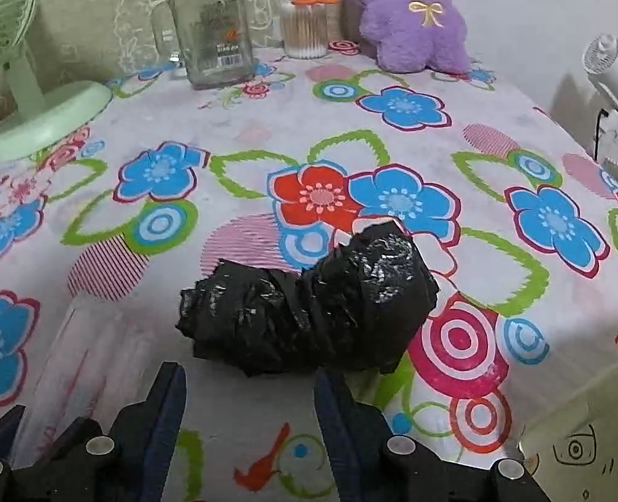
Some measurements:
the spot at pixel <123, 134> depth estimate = 0.32m
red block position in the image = no red block in this image
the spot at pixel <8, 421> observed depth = 0.10m
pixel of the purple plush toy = <405, 5>
